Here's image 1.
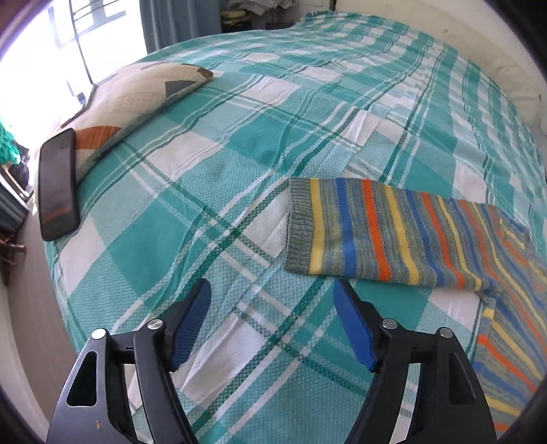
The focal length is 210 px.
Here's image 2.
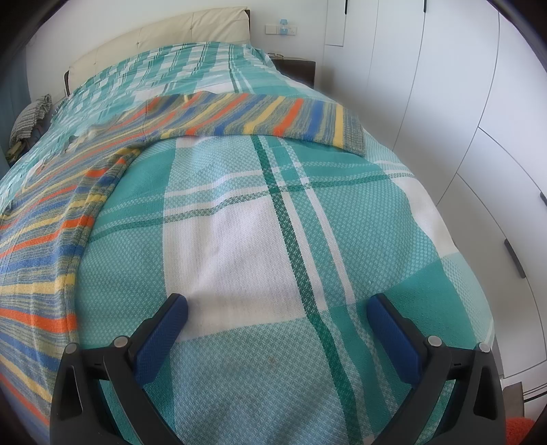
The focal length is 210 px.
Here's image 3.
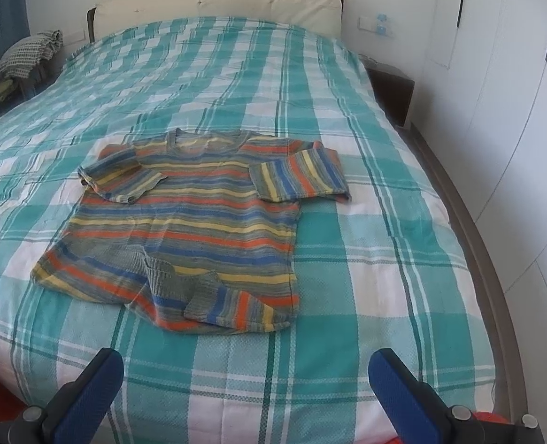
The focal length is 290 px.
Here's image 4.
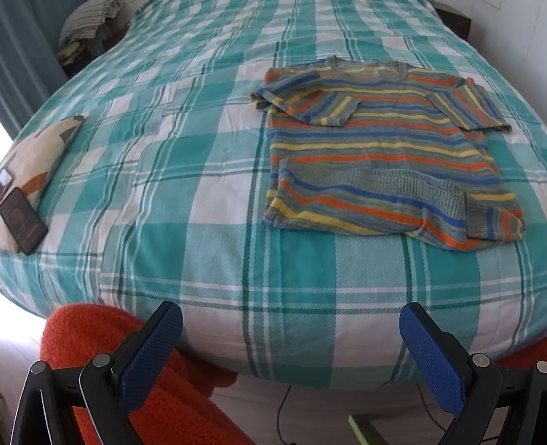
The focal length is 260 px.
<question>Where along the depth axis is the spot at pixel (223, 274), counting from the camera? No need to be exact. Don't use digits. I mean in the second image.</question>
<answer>ten centimetres</answer>
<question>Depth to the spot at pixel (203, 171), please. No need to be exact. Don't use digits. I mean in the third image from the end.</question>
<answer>fifteen centimetres</answer>
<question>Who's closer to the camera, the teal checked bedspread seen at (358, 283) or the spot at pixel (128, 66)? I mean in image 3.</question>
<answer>the teal checked bedspread seen at (358, 283)</answer>
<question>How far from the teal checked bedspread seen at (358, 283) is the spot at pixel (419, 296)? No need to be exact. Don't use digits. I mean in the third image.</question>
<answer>nine centimetres</answer>
